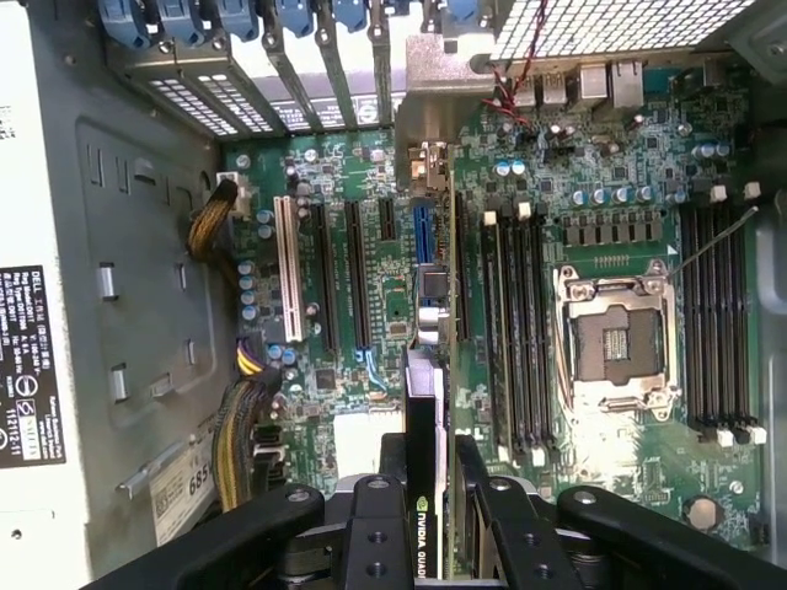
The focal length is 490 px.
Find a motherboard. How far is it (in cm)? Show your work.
Pixel: (605, 350)
Edges: (239, 320), (755, 307)
Span in pixels = √((755 − 239)² + (320 − 307)²) = 516 px
Real span ≈ 32.0 cm
Depth = focal length × real span / span in pixels = 490 × 32.0 / 516 = 30.4 cm
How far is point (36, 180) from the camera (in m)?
0.151
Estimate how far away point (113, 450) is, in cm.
17.5
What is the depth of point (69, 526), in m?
0.160
